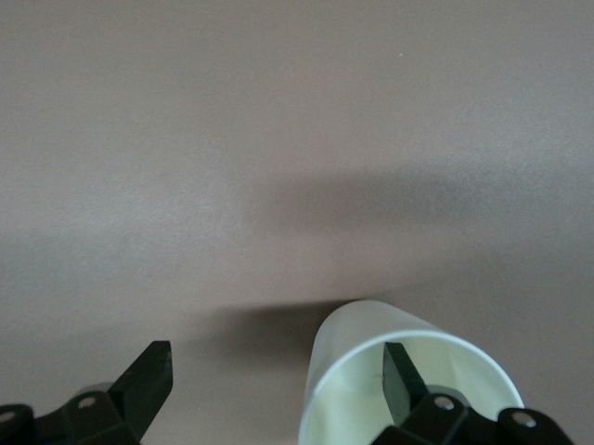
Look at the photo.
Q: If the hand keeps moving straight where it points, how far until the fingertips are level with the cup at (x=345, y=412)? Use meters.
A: 0.021
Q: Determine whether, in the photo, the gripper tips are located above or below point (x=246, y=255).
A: below
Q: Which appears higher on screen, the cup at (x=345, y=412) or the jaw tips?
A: the jaw tips
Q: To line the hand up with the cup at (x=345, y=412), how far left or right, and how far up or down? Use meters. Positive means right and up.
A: (+0.034, -0.038)
